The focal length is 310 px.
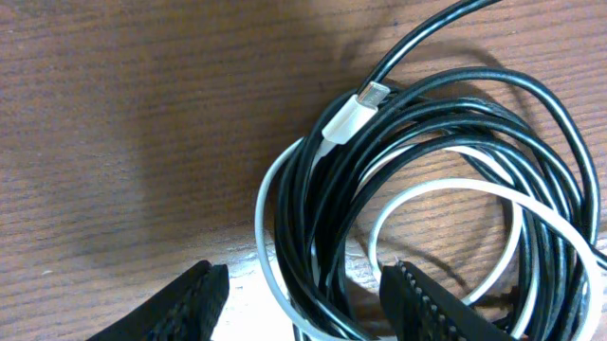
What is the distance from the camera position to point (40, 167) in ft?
0.337

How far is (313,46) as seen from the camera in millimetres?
116

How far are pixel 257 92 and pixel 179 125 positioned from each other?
1.20 inches

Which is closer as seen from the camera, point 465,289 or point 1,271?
point 1,271

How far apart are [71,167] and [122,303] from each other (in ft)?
0.172

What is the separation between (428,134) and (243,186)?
7.4 cm

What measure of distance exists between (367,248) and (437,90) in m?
0.070

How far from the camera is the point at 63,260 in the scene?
0.351 ft

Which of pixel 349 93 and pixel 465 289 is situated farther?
pixel 465 289

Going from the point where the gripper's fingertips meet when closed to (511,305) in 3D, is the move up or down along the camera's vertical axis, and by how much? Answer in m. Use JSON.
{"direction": "down", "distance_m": 0.030}

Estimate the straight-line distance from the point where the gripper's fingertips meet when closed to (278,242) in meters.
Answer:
0.015

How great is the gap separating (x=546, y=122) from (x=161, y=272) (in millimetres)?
173

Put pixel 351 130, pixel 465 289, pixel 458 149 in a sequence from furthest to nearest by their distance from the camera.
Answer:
pixel 465 289, pixel 458 149, pixel 351 130

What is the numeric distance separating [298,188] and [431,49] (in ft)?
0.265

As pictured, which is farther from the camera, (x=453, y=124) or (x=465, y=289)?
(x=465, y=289)

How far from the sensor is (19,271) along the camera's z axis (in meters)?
0.105

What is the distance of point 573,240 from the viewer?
4.26 inches

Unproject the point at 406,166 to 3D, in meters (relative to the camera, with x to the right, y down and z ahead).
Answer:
(0.041, -0.002, 0.127)

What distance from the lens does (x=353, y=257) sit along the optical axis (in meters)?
0.127

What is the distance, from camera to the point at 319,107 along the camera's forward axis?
0.119 meters

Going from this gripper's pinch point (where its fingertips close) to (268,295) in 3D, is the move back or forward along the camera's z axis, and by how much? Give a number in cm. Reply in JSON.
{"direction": "forward", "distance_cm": 2.7}

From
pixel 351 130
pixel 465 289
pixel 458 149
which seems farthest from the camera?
pixel 465 289

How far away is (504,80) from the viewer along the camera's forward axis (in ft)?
0.358

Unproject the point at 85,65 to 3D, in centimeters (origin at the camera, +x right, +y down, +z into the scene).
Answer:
(-7.4, -3.5, 10.2)

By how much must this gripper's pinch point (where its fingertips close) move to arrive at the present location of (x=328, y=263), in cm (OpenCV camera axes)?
(0.9, -0.2, 1.1)

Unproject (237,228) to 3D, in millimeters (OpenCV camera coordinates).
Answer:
(-26, 22, 117)

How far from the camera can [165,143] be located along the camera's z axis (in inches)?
4.31
